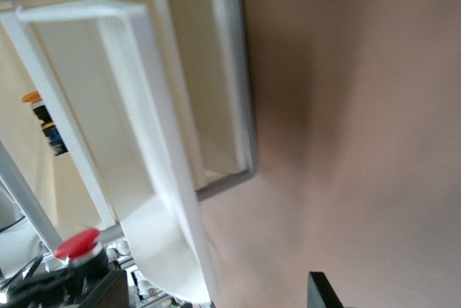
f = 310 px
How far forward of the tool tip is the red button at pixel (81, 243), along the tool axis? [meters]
Roughly 0.180 meters

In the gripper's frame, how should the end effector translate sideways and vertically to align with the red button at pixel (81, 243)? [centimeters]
16.8 centimeters to the left; 3.5 centimeters down

